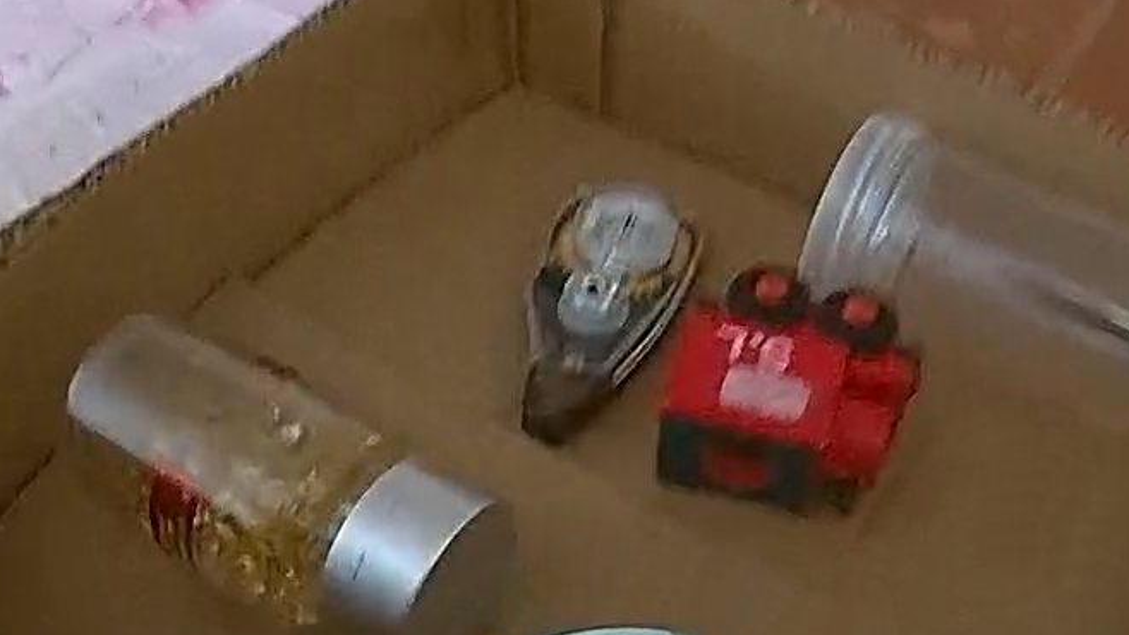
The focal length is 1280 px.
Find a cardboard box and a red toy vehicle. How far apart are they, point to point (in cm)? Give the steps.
Cardboard box: at (1037, 611), depth ≈ 26.7 cm
Red toy vehicle: at (790, 395), depth ≈ 26.5 cm
Gap in the image plane ≈ 7.2 cm
Depth gap = 26.7 − 26.5 = 0.2 cm
Distance = √(gap in the image plane² + depth gap²) = √(7.2² + 0.2²) = 7.2 cm
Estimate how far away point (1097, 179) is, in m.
0.29
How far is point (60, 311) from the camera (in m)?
0.27
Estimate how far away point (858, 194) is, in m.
0.28
